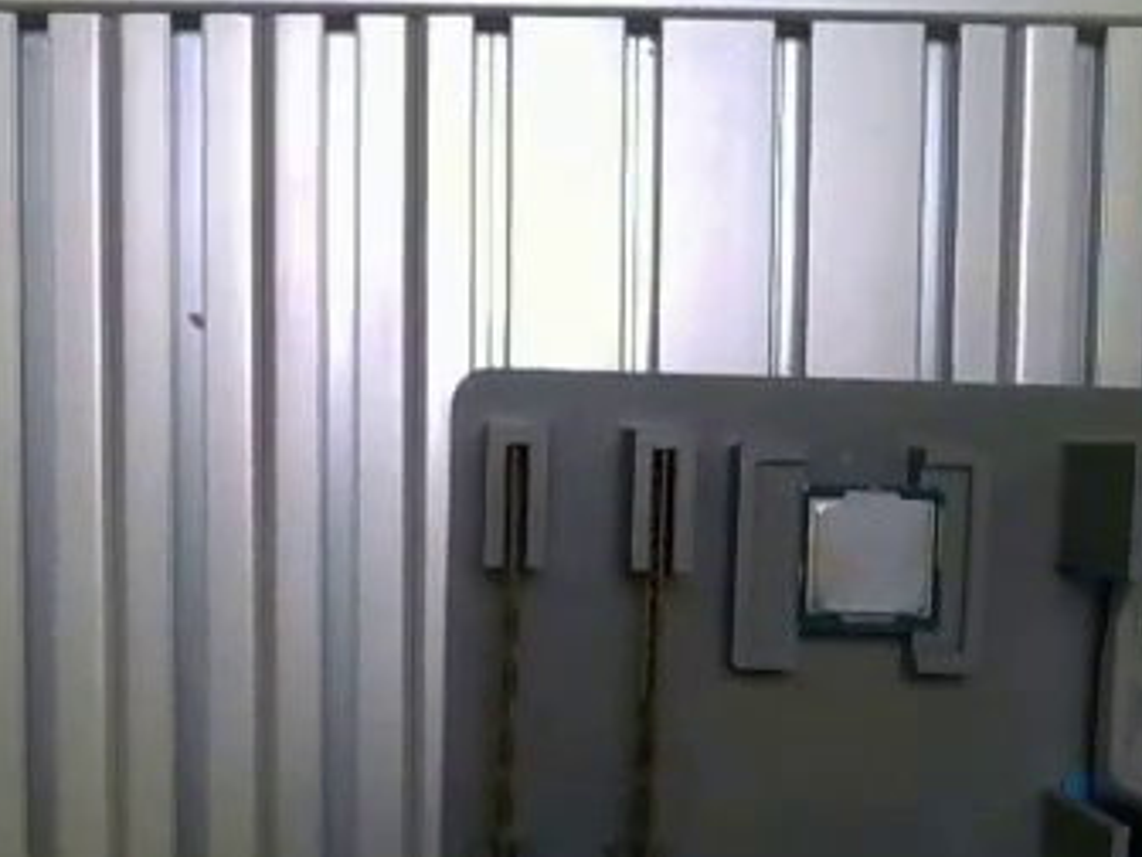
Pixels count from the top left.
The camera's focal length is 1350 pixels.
Suppose the ram seen at (650, 698) is rotated so it points at the processor chip seen at (864, 559). Does it then point right or left in the camera's view?
right
If the arm adds an item to the right end of the row formed by the processor chip seen at (864, 559) and the ram seen at (650, 698), which one does it go next to, the ram seen at (650, 698) or the processor chip seen at (864, 559)?
the processor chip
If a gradient fades the image to black at its top edge, which of the processor chip seen at (864, 559) or the ram seen at (650, 698) would be dimmed more?
the processor chip
